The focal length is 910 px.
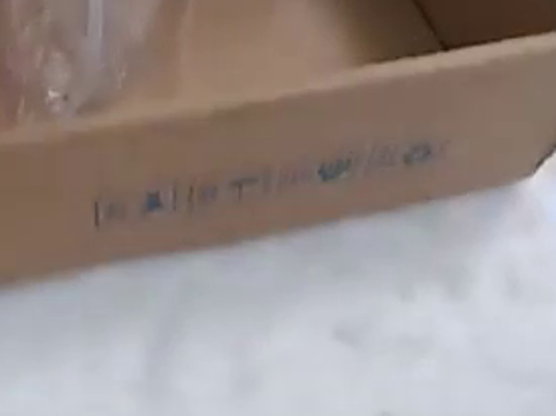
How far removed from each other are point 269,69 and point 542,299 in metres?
0.119

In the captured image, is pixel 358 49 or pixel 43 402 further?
pixel 358 49

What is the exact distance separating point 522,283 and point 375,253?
42mm

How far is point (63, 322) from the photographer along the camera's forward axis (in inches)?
9.59

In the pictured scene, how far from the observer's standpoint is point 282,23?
0.339 m

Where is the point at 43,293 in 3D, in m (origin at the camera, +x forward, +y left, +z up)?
(0.247, 0.065, -0.024)

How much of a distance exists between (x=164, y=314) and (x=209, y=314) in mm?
12

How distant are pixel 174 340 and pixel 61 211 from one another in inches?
1.85

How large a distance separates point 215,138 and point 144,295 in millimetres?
51

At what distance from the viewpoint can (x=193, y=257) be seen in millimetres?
264

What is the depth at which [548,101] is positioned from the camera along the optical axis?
27.0cm

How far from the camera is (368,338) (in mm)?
256

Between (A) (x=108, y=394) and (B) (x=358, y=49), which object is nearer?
(A) (x=108, y=394)

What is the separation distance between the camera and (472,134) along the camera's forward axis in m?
0.270

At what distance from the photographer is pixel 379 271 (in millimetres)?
270

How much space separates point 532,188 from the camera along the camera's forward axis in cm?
29.7

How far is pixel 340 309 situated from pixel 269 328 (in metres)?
0.021

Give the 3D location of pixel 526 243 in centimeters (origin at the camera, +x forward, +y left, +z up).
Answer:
(28.3, -7.3, -1.1)

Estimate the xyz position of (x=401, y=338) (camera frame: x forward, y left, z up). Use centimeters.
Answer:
(25.8, -3.4, -3.6)

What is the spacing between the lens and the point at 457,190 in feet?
0.946
